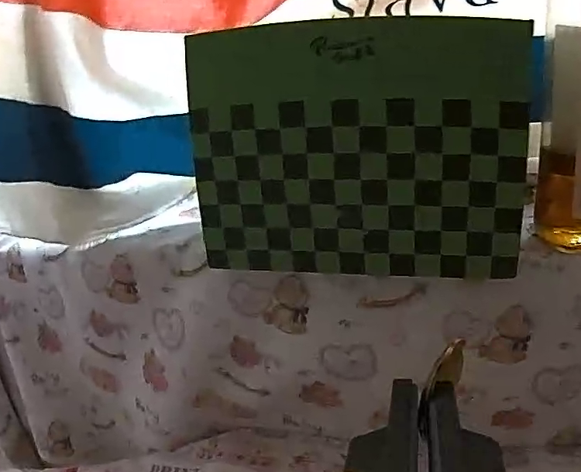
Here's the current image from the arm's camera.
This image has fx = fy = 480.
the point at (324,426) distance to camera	31.6 centimeters
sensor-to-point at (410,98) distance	21.0 centimeters
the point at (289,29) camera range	21.5 centimeters
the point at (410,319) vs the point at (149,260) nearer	the point at (410,319)
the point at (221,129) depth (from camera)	24.5 centimeters
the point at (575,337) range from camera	24.1 centimeters
